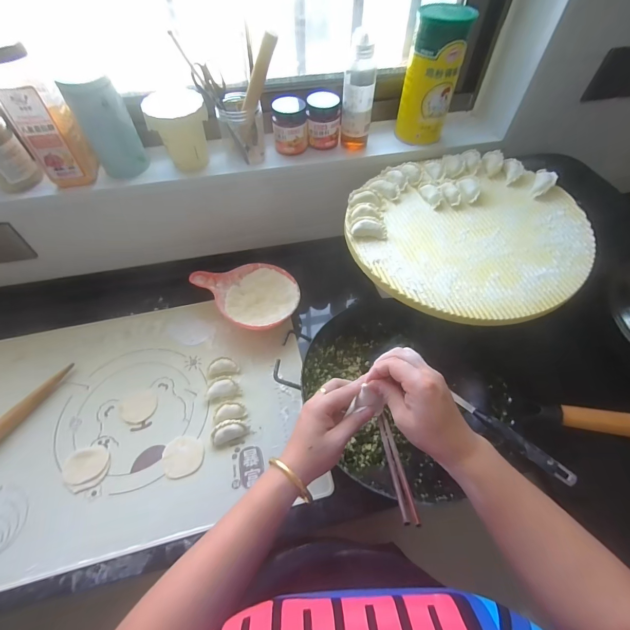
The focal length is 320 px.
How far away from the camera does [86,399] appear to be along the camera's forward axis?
60.6 centimetres

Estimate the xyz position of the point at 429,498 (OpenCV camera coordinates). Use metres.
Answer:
(0.161, 0.258, 0.456)

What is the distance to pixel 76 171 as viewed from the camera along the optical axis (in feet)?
1.950

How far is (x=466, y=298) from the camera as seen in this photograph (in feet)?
1.583

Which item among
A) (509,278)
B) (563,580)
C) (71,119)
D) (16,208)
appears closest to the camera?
(563,580)

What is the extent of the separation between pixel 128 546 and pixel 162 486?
83mm

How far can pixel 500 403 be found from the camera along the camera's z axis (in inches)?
21.00

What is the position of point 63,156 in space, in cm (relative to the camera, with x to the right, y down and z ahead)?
(-44.4, -28.0, 57.1)

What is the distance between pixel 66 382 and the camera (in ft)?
2.043

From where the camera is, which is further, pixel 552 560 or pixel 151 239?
pixel 151 239

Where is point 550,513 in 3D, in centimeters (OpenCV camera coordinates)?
(20.5, 17.3, 28.2)

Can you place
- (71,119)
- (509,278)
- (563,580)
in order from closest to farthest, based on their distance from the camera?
1. (563,580)
2. (509,278)
3. (71,119)

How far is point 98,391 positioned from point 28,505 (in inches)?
7.59

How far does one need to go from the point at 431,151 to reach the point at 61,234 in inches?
32.40

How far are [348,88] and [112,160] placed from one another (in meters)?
0.462

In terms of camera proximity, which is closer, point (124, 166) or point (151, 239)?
point (124, 166)

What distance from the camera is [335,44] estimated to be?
0.719m

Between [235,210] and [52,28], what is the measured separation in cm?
50.4

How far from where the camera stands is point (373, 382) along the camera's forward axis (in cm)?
33.2

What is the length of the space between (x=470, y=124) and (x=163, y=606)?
3.298 feet

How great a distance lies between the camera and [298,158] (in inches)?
27.03

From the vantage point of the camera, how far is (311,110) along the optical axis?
63.3cm
